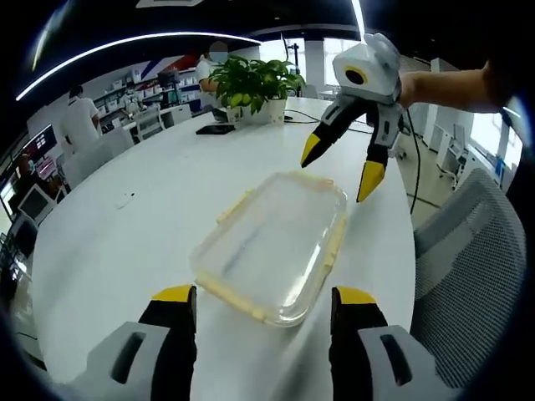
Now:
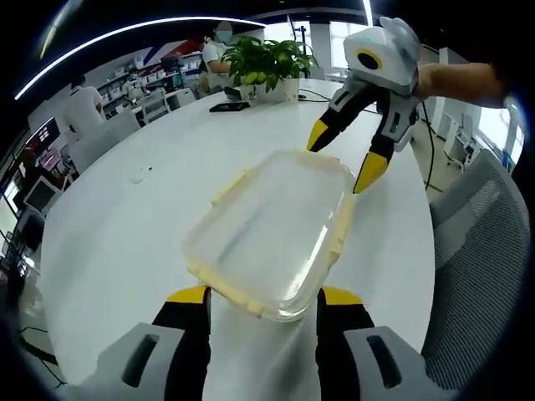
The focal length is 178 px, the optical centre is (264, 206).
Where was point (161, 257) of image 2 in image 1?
[137, 284]
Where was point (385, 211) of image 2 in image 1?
[361, 243]
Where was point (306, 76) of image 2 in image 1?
[298, 95]
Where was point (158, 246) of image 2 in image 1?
[134, 273]
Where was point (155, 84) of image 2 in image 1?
[151, 99]
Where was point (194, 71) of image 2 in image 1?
[190, 87]
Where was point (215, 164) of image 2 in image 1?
[192, 193]
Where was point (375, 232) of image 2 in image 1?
[347, 267]
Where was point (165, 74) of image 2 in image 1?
[161, 89]
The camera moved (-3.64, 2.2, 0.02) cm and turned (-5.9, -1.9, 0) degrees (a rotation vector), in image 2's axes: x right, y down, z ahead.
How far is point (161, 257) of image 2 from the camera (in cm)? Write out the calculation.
Same point in image 1: (137, 284)
Lens distortion: too large to triangulate
Depth by eye ≈ 19.6 cm
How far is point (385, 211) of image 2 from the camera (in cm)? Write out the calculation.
Same point in image 1: (361, 243)
Lens distortion: too large to triangulate
Depth by eye ≈ 22.0 cm
